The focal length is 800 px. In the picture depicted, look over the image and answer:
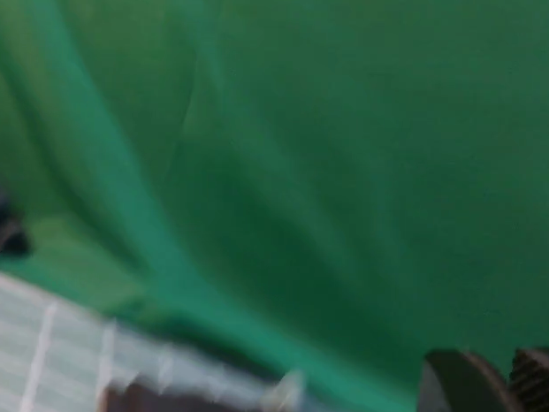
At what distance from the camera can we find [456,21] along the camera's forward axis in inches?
25.90

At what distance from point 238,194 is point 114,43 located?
16.0cm

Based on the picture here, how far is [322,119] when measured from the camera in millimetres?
661

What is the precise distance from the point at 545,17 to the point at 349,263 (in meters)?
0.253

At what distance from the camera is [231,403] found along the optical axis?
59.8 cm

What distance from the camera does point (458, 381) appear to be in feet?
0.350

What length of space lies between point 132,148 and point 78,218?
7.4cm

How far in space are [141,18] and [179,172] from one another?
0.424ft

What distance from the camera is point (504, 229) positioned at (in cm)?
70.8

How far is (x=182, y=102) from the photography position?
64.6cm

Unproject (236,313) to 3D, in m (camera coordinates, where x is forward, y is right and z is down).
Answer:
(0.686, -0.033, 0.092)

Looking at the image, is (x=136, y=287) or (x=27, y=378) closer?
(x=27, y=378)

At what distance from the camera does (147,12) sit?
24.60 inches

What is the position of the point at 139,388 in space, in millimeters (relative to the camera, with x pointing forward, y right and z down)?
(532, -91, 123)

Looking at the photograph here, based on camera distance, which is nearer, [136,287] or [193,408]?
[193,408]

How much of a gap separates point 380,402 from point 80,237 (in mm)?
299

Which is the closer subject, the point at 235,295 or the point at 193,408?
the point at 193,408

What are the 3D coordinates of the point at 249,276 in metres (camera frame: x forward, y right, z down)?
(0.693, -0.021, 0.061)

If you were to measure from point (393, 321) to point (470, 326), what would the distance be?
7.0 centimetres

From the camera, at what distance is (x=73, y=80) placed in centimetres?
62.6

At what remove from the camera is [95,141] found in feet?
2.086
